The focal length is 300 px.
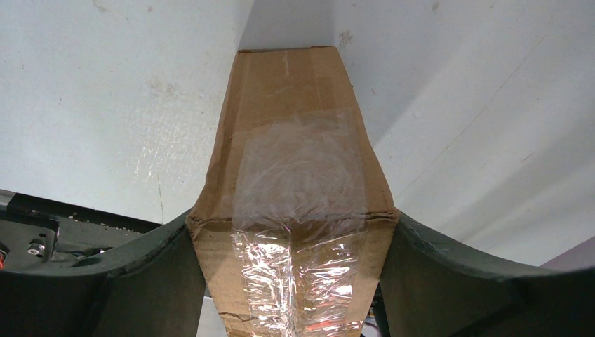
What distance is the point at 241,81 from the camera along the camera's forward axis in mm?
177

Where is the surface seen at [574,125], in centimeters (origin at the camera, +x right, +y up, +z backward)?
(31.1, 5.0, -33.8)

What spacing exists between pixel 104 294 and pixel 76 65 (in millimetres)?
222

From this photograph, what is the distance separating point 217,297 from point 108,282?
77mm

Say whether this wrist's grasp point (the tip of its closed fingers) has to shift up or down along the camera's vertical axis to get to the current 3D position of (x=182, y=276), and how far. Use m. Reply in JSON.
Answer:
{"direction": "down", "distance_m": 0.018}

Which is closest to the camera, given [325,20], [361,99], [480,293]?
[480,293]

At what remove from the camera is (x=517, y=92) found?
29.4 cm

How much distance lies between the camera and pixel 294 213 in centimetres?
10.6

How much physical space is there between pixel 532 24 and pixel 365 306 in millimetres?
270

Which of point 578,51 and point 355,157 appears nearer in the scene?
point 355,157

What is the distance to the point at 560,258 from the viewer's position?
57.3 cm

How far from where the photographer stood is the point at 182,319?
10.1cm

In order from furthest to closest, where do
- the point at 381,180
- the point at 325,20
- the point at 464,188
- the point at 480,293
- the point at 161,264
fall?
the point at 464,188
the point at 325,20
the point at 381,180
the point at 161,264
the point at 480,293

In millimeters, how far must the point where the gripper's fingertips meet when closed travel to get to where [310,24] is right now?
145

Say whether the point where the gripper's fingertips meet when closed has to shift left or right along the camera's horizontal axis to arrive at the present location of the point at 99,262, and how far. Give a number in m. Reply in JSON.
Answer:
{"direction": "left", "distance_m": 0.047}

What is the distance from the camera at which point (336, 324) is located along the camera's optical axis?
151 mm

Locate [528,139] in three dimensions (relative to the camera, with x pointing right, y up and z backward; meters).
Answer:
(0.262, 0.034, -0.342)

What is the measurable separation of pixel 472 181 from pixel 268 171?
0.35m

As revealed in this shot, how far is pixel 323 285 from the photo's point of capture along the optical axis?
0.12 meters

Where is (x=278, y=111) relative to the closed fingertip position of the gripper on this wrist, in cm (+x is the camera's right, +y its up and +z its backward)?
(-0.8, 4.7, -0.4)

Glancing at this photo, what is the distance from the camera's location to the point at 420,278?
0.09m

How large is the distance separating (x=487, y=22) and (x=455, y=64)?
0.125 ft

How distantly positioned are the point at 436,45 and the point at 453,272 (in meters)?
0.23

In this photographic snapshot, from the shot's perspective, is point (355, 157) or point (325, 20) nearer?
point (355, 157)

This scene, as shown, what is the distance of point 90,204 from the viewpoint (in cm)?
30.7

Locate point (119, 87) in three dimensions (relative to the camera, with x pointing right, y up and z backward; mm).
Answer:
(-139, 63, -232)

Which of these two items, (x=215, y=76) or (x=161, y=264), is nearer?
(x=161, y=264)
